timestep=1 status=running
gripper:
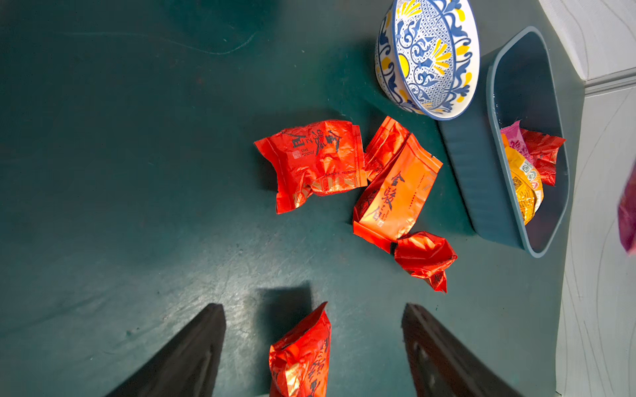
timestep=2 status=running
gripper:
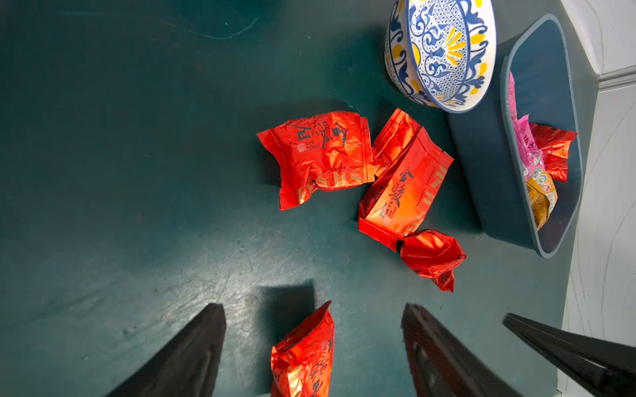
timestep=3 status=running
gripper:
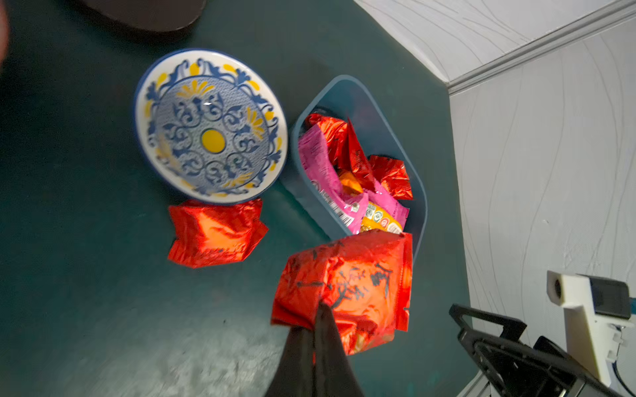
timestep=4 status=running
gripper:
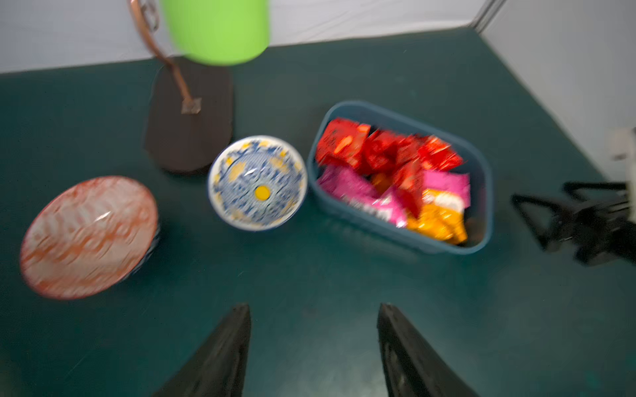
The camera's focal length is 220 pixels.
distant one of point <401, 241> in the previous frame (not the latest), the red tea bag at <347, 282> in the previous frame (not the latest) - point <401, 241> in the previous frame (not the latest)
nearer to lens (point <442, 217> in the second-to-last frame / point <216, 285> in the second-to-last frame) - point <216, 285> in the second-to-last frame
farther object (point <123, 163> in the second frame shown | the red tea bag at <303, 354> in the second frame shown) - the red tea bag at <303, 354> in the second frame shown
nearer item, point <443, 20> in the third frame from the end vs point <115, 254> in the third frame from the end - point <115, 254> in the third frame from the end
